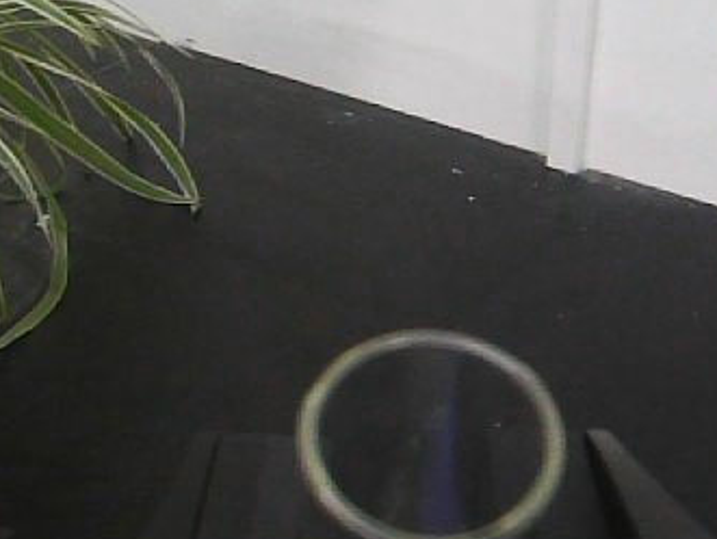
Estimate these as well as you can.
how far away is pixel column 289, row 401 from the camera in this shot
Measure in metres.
0.630 metres
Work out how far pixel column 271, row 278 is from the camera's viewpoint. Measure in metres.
0.731 metres
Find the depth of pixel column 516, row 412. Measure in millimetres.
96 millimetres
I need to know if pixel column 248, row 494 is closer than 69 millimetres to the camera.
no
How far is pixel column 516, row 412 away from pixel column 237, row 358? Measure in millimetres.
577 millimetres
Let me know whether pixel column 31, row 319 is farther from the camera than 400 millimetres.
yes
